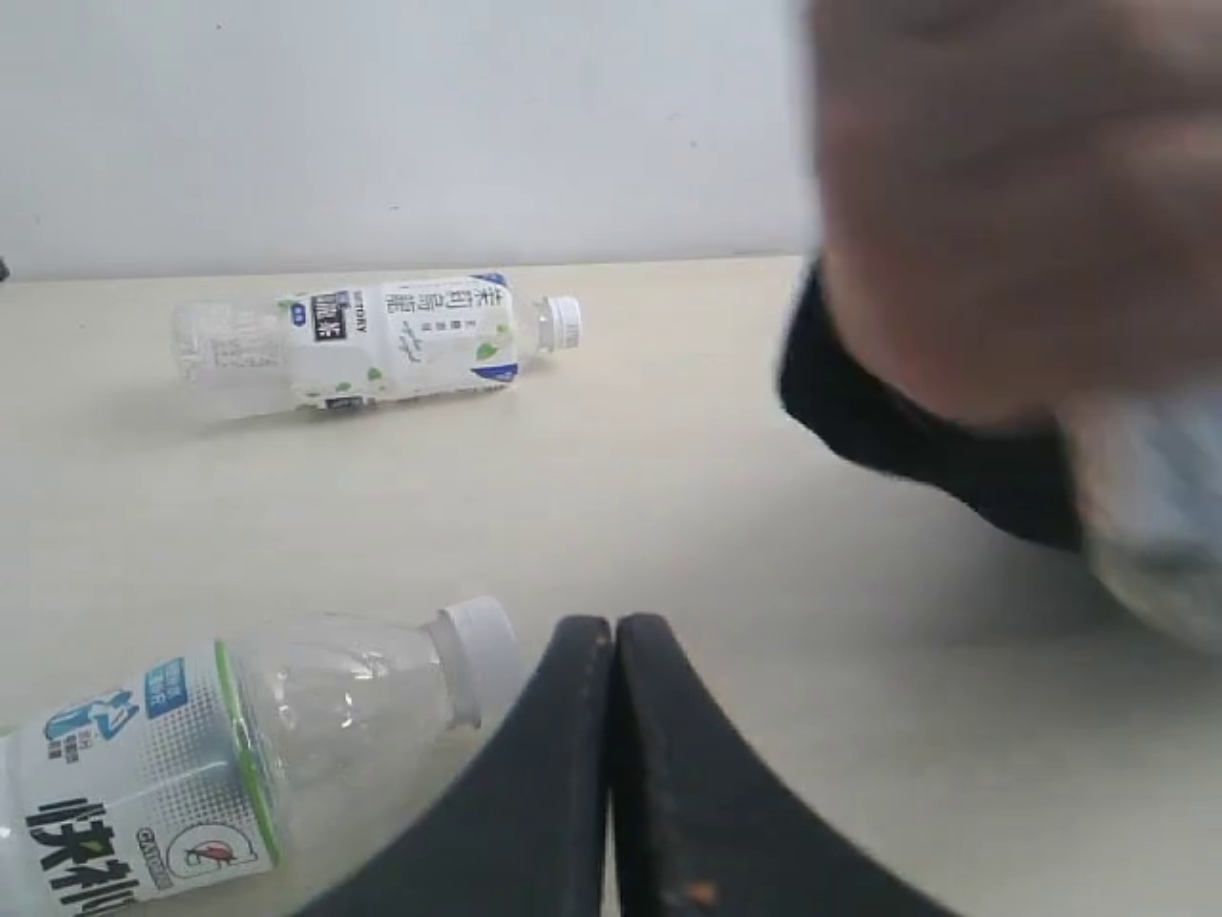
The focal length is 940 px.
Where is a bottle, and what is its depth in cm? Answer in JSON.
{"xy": [222, 763], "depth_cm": 25.1}
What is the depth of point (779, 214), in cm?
68.7
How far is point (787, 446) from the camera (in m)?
0.484
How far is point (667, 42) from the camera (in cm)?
61.2
